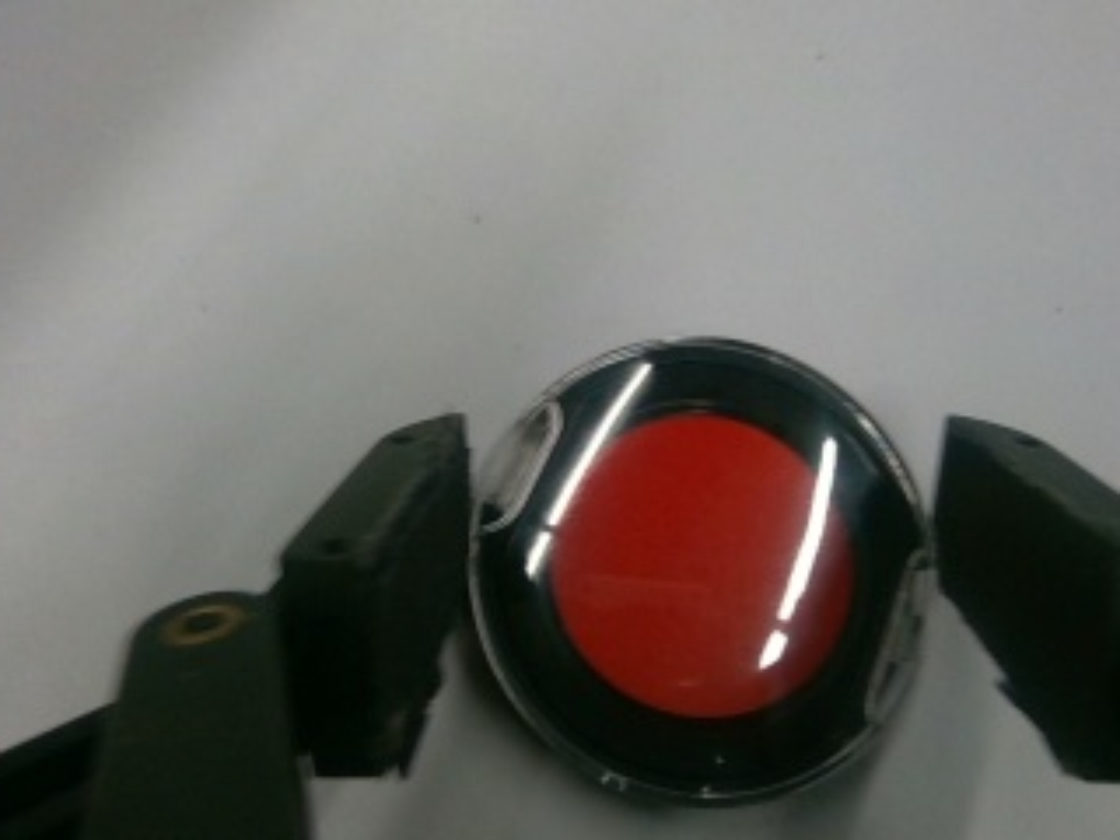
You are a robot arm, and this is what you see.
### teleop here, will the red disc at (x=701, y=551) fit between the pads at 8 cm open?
yep

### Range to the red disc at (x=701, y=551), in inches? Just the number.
3.4

